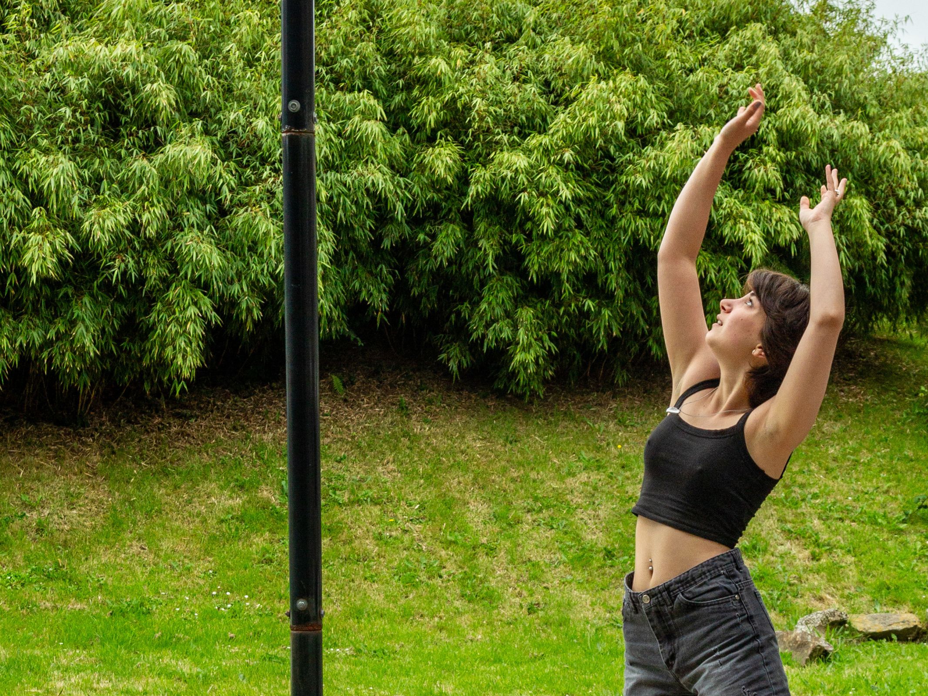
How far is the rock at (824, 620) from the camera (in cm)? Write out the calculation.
Opposite edges: (797, 630), (844, 611)
Physical size ≈ 33.9 cm
Apparent size = √((844 − 797)² + (630 − 611)²) = 51 px
Focal length ≈ 970 px
Distance = focal length × physical size / apparent size = 970 × 33.9 / 51 = 644.8 cm
